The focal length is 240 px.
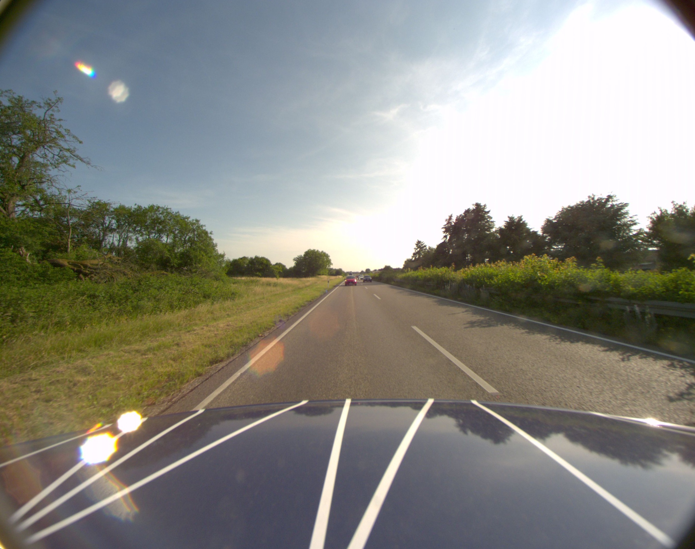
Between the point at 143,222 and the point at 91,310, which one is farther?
the point at 143,222

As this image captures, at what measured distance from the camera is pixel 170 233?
25112 mm

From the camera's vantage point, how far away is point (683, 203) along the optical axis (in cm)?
1976

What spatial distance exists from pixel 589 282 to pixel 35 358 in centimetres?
1347

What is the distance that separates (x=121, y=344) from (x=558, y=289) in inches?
503

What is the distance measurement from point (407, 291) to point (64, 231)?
99.1 feet

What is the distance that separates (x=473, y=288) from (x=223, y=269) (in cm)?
2881

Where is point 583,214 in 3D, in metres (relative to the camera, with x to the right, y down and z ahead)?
(30.94, -8.23, 32.18)

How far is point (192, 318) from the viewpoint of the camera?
995cm

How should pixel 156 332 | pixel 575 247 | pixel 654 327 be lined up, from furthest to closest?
pixel 575 247 → pixel 156 332 → pixel 654 327

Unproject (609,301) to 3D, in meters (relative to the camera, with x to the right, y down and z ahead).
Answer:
(6.67, 0.62, 6.25)

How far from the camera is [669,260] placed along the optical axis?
19772mm

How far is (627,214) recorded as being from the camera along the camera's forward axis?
29.8m

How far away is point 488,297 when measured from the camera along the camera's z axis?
35.2ft

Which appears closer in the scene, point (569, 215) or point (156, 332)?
point (156, 332)

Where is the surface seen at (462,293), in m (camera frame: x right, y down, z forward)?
(6.60, 0.95, 14.20)

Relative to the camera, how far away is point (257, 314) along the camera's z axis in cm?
1074

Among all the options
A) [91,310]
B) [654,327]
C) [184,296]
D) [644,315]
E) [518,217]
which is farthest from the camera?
[518,217]

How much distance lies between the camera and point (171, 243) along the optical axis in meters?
26.0

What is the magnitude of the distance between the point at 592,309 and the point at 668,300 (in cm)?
168

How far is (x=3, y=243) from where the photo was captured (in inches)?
437

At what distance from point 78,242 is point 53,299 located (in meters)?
20.1

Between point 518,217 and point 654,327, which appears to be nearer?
point 654,327
